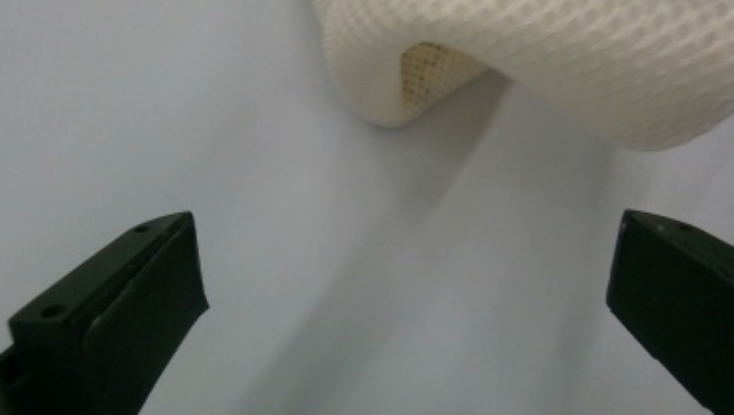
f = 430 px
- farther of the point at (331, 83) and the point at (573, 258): The point at (331, 83).
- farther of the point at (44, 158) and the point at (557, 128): The point at (557, 128).
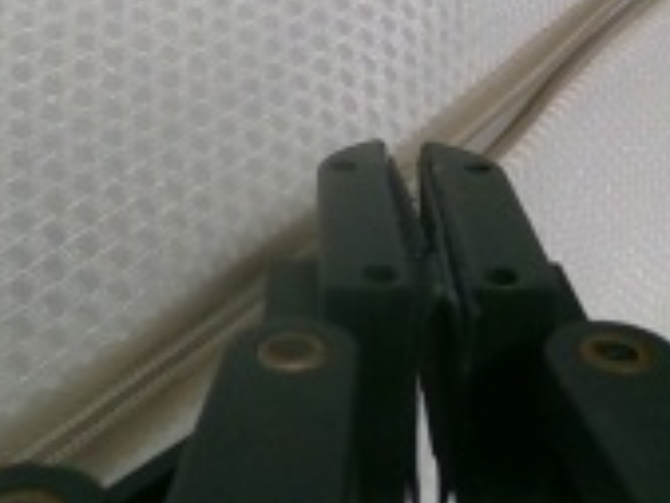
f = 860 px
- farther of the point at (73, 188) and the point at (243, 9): The point at (243, 9).
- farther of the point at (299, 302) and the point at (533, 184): The point at (533, 184).
